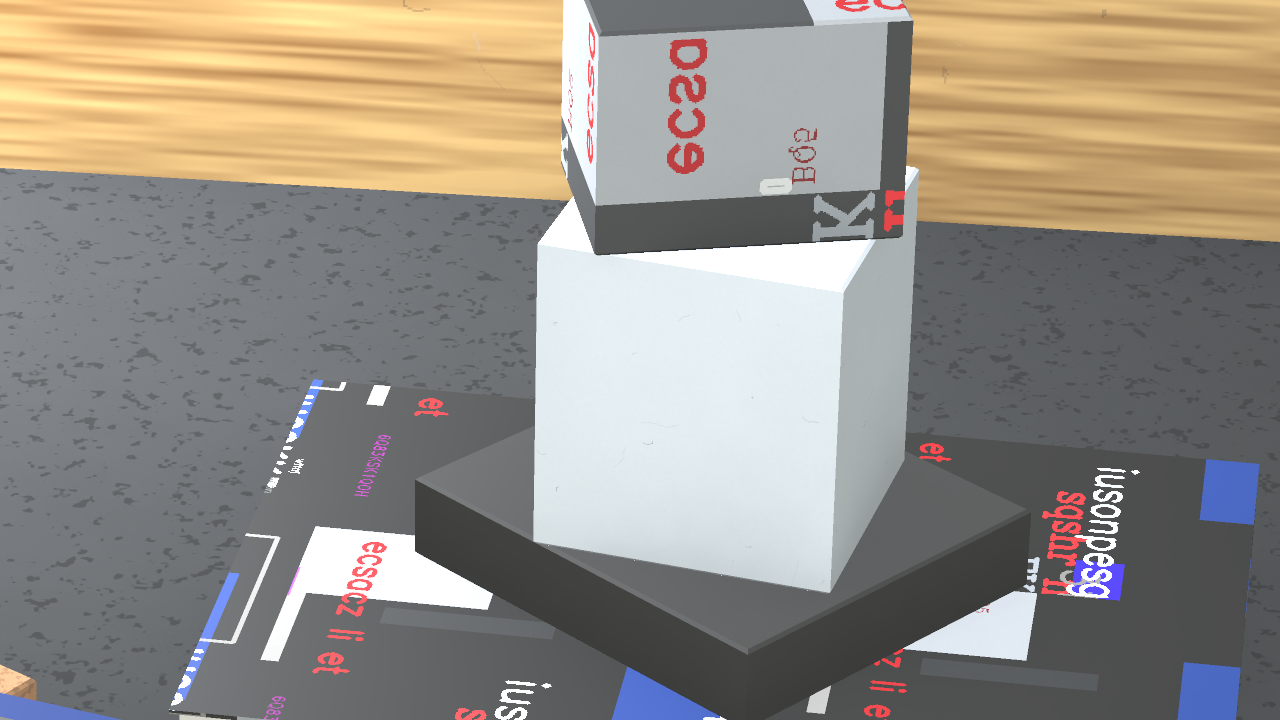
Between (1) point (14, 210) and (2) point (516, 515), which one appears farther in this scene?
(1) point (14, 210)

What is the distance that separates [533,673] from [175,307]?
253 mm

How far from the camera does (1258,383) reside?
1.38 metres

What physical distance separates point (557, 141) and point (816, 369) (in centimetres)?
31.6

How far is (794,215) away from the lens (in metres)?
1.16

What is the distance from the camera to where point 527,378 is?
1.38 meters

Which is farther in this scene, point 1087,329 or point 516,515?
point 1087,329

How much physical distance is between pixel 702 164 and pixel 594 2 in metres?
0.04

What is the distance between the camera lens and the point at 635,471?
3.882ft

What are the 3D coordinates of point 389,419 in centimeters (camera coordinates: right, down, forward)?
(-6.2, 1.5, 129.6)

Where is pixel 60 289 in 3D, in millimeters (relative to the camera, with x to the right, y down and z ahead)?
(-156, -19, 1414)

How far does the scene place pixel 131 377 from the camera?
53.96 inches

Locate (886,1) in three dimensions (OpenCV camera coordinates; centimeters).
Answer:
(5.4, -7.9, 115.1)

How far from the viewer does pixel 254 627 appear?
1206 millimetres

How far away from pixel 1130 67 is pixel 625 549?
11.99 inches

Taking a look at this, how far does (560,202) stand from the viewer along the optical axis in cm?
146.8

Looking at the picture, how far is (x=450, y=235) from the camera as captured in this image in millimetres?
1449

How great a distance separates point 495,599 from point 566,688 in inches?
1.68

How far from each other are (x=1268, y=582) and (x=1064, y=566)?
0.07 metres

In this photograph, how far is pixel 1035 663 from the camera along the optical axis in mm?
1199
